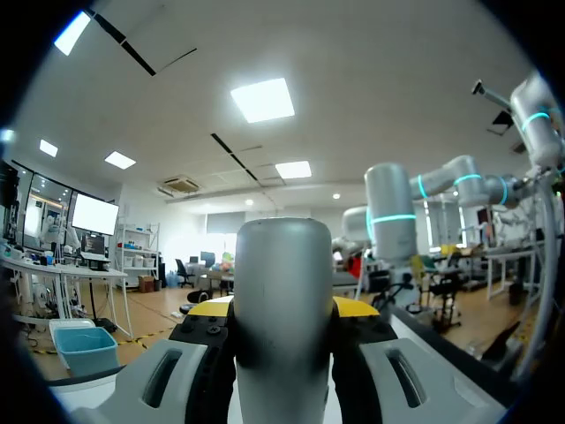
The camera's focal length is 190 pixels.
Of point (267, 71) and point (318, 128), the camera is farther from point (318, 128).
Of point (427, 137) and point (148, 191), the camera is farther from point (148, 191).
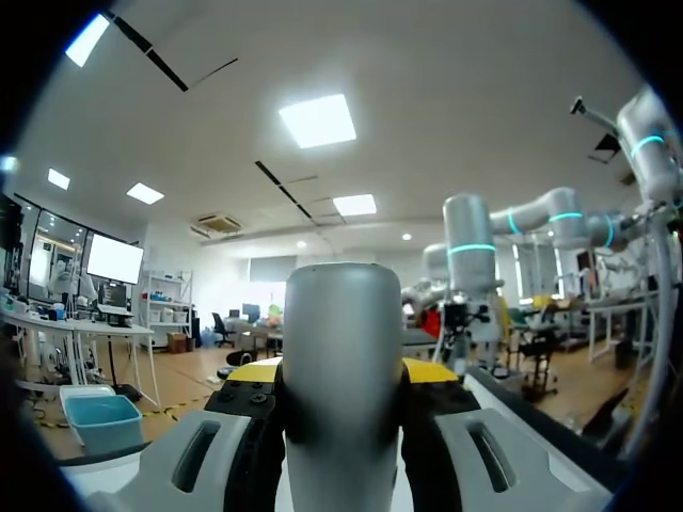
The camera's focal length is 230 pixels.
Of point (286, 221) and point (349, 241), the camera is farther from point (349, 241).
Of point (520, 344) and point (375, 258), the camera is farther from point (375, 258).
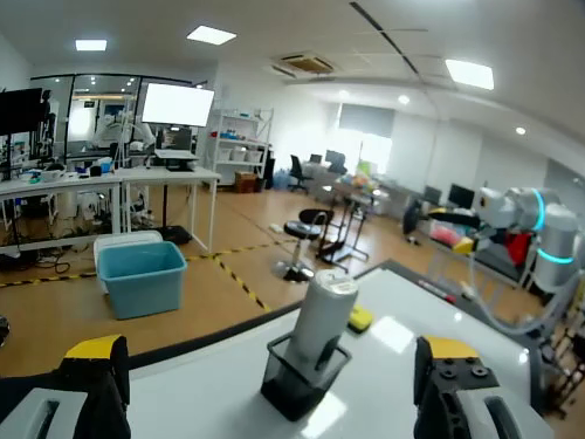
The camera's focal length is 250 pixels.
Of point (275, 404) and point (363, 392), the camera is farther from point (363, 392).
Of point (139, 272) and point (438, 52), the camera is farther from point (438, 52).
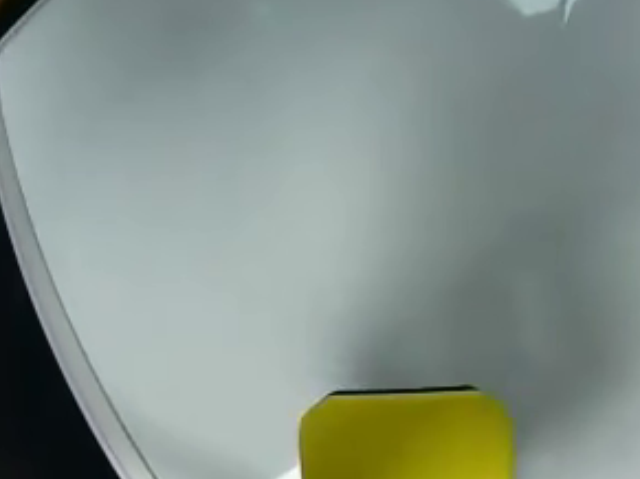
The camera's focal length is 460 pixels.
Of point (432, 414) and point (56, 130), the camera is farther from point (56, 130).
